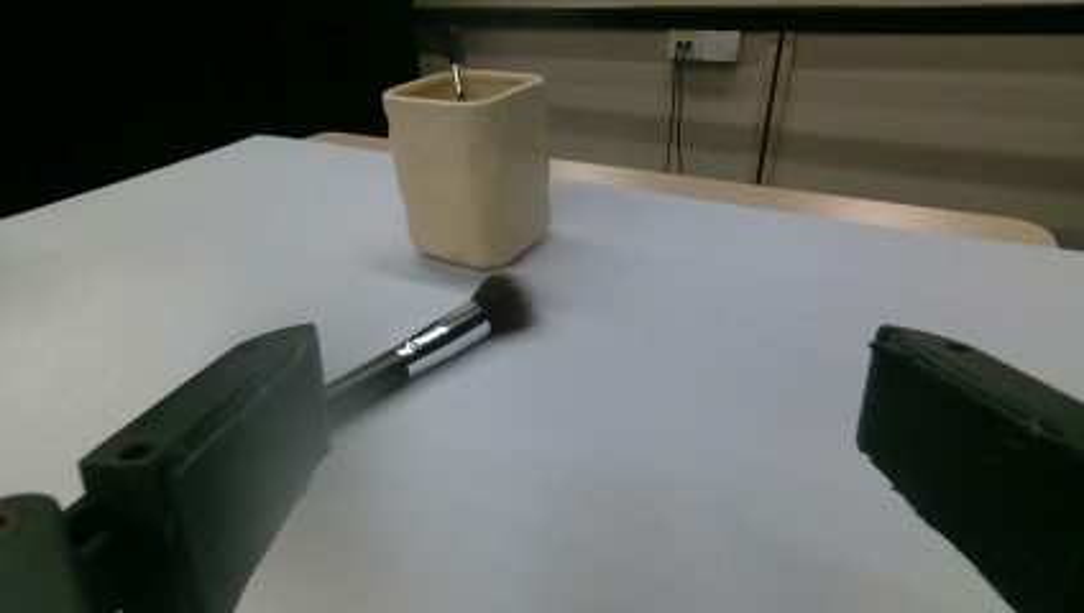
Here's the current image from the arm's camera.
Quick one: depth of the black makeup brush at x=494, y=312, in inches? 11.6 inches
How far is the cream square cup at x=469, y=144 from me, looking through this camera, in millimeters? 309 millimeters
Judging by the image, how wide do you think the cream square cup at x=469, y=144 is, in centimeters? 9.6 centimeters
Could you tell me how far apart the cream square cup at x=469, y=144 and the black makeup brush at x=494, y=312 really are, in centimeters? 9.6 centimeters
